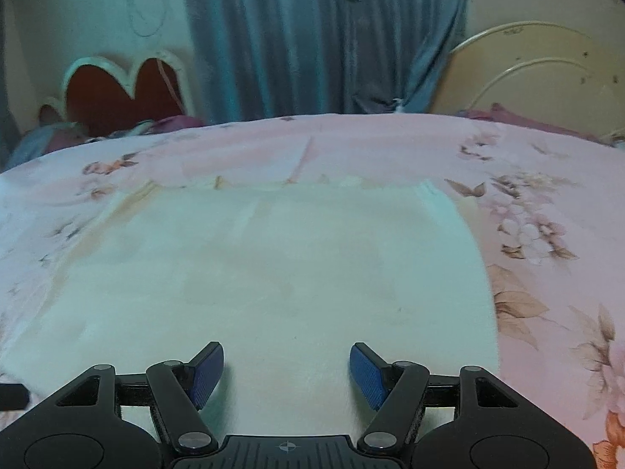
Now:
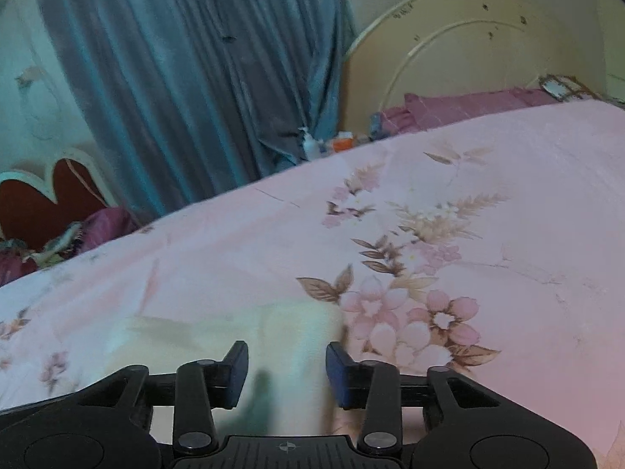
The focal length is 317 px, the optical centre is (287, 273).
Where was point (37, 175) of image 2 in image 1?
[122, 67]
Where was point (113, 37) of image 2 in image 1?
out of view
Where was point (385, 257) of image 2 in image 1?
[507, 187]
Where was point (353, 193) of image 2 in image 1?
[480, 145]
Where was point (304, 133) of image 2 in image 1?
[396, 104]
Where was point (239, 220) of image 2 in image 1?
[388, 133]
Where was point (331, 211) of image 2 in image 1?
[462, 150]
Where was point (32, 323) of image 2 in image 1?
[143, 164]
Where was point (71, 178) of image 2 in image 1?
[157, 78]
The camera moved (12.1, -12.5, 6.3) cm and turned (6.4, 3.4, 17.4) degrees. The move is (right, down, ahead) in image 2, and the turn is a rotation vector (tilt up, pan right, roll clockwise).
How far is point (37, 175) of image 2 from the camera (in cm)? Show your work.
Match in image 1: (122, 67)
Lens distortion: too large to triangulate
Estimated depth ≈ 138.5 cm
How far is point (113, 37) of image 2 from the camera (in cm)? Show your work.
Match in image 1: out of view, so can't triangulate
Estimated depth ≈ 97.3 cm
